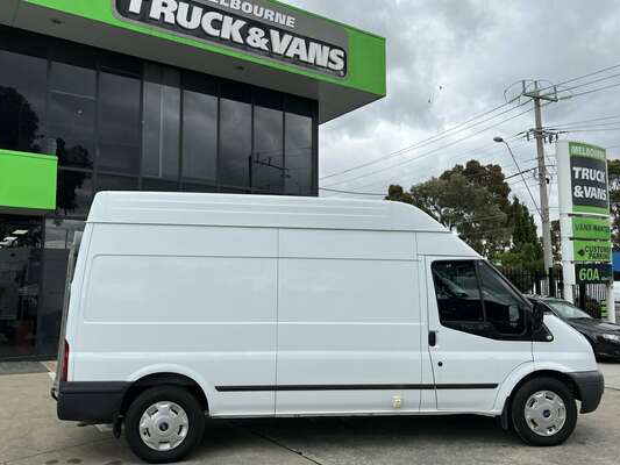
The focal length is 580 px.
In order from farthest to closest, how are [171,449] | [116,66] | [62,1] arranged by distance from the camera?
[116,66] > [62,1] > [171,449]

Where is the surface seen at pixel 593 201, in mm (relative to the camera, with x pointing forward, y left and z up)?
(16984, -8229, 894)

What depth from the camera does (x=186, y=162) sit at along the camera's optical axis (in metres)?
13.4

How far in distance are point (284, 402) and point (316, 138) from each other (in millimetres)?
10606

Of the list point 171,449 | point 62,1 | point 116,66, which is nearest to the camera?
point 171,449

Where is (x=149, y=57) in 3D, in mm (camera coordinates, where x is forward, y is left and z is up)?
(12900, 3572, 3895)

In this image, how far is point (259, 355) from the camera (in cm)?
572

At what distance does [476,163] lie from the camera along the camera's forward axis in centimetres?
5643

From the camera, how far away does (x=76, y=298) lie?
17.9 ft

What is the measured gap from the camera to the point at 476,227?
5220cm

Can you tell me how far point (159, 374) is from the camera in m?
5.57

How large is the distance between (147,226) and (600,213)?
15152 mm

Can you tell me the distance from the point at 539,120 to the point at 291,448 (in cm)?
2627

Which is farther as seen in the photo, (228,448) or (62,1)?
(62,1)

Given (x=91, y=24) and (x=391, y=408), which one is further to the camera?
(x=91, y=24)

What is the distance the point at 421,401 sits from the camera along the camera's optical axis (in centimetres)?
596

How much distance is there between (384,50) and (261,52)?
11.8 ft

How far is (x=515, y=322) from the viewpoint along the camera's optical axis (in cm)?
617

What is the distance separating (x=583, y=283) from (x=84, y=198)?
1323cm

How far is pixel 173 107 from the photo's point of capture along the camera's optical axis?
13359 millimetres

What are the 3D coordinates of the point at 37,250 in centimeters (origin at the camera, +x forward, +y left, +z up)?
(1168, 550, -36)

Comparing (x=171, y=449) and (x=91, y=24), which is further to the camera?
(x=91, y=24)

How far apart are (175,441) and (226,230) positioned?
6.82 ft
